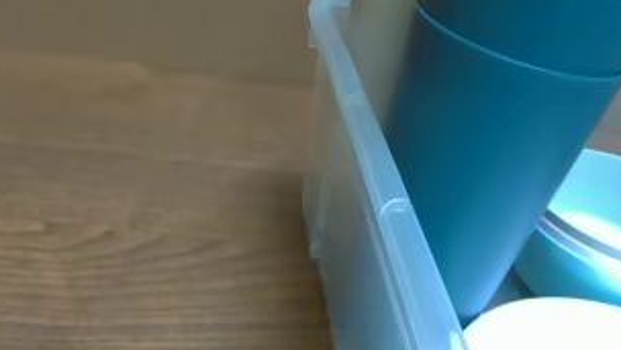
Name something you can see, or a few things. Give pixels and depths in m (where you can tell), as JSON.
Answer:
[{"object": "container wall", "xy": [360, 271]}, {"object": "blue cups", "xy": [515, 107], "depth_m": 0.250}]

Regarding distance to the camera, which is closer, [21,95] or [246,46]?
[21,95]

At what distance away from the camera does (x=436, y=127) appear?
10.69 inches

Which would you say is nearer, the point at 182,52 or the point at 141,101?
the point at 141,101

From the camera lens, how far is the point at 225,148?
0.496 m

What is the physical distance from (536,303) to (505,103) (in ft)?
0.437

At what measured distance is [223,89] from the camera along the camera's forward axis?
0.583m

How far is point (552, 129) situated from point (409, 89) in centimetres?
6.0

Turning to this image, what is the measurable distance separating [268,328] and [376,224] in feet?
0.509

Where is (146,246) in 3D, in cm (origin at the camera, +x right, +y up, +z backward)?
(-9.5, -4.1, -38.1)

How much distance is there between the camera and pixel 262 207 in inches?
17.23

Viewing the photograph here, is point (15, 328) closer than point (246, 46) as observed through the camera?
Yes

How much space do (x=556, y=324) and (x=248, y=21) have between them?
371mm

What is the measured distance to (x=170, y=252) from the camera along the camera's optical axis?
38.2 cm

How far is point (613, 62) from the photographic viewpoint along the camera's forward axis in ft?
0.795

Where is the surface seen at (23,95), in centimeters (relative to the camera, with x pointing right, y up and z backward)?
(-22.2, 6.2, -50.8)

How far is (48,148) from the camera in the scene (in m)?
0.452

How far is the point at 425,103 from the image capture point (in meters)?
0.272
